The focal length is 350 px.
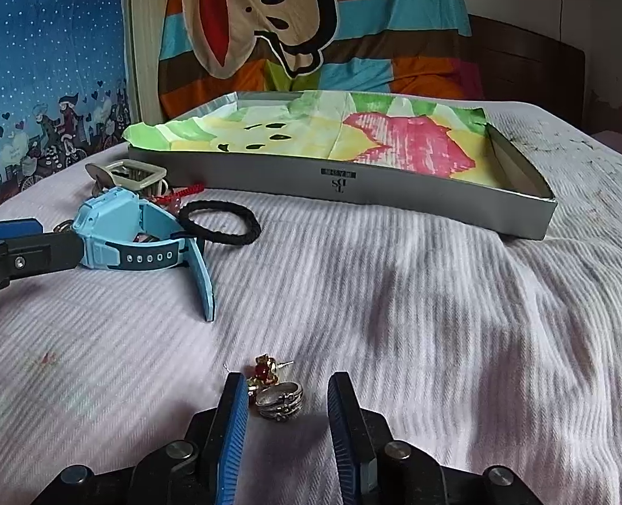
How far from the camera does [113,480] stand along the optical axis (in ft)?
0.190

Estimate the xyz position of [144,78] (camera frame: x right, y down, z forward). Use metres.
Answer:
(-0.650, -0.729, 1.189)

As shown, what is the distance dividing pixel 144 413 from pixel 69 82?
107.7cm

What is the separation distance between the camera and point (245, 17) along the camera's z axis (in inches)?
47.05

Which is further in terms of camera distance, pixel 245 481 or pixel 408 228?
pixel 408 228

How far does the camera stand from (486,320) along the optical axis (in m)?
0.150

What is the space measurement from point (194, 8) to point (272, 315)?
5.036 feet

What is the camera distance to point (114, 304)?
15.3cm

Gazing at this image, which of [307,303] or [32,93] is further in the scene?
[32,93]

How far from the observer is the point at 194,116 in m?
0.373

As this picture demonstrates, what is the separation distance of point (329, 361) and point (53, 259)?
0.444ft

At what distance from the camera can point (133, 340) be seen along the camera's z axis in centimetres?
13.9

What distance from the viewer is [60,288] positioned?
0.519 ft

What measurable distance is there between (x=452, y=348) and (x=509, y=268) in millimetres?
68

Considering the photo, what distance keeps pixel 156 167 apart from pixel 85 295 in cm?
12.2

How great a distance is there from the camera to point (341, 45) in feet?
4.183

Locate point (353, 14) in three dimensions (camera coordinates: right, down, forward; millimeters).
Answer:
(202, -1025, 1246)

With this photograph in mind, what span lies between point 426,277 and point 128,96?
1337 mm

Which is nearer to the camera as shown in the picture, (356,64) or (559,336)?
(559,336)

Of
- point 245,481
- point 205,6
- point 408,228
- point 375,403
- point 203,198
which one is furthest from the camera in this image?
point 205,6

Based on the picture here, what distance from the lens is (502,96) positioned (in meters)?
1.355

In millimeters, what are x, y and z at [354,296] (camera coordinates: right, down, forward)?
(22, 22, 179)

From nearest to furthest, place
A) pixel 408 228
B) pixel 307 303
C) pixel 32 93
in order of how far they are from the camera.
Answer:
pixel 307 303, pixel 408 228, pixel 32 93
